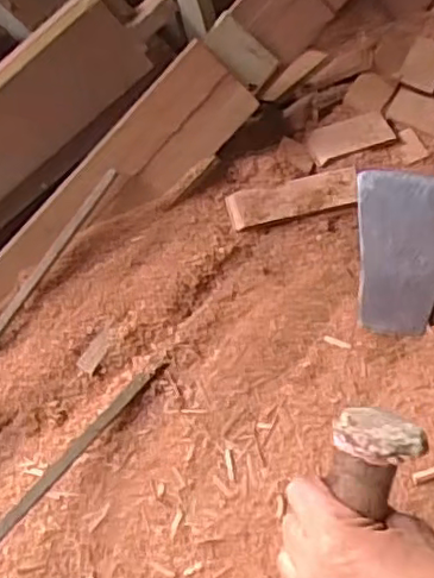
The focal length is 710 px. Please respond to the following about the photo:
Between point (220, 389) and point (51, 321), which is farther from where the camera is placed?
point (51, 321)

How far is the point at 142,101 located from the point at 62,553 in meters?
0.49

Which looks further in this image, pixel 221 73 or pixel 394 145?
pixel 394 145

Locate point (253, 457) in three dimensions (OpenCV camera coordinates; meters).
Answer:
(0.036, 0.165, 0.712)

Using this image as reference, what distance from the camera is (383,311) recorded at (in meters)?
0.48

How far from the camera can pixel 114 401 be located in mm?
754

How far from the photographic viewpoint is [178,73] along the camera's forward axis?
2.538 ft

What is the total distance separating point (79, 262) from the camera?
840 mm

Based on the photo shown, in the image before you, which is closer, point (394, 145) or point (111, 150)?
point (111, 150)

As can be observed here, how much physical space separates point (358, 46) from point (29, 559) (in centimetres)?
79.0

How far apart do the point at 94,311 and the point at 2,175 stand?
0.19 m

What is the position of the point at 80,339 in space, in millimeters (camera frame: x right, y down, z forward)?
(-157, 58, 814)

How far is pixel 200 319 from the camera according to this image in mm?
785

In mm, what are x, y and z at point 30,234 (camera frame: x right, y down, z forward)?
(-219, -63, 823)

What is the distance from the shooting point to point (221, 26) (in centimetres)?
80.7

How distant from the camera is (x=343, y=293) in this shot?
0.78 m

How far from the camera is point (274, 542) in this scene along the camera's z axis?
68.5 centimetres

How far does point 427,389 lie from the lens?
71.8 cm

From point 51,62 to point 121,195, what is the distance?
0.17 meters

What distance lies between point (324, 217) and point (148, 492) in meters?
0.37

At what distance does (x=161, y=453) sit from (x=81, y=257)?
9.94 inches
